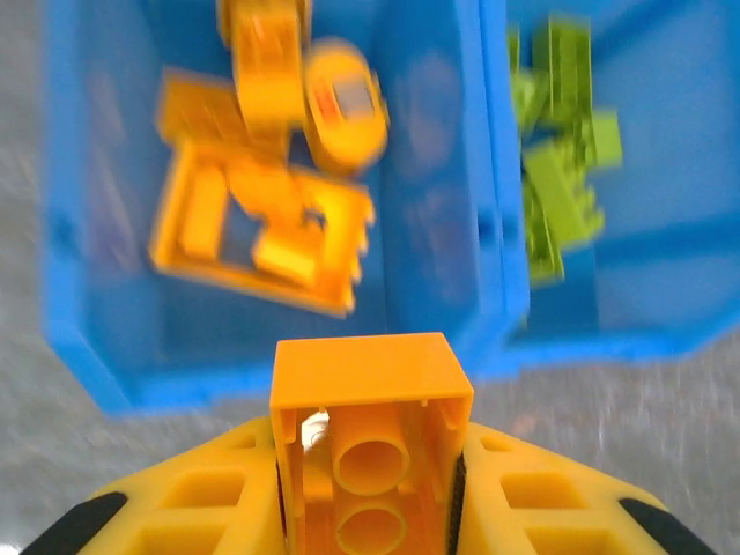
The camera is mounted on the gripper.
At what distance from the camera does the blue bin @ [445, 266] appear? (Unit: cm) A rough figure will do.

19 cm

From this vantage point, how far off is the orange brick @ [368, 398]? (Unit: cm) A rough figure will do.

7 cm

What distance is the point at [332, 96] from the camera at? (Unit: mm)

239 mm

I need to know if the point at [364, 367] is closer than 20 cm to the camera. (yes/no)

yes

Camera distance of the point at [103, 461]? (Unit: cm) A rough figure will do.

23 cm

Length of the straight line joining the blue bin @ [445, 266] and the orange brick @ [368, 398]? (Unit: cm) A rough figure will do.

13 cm

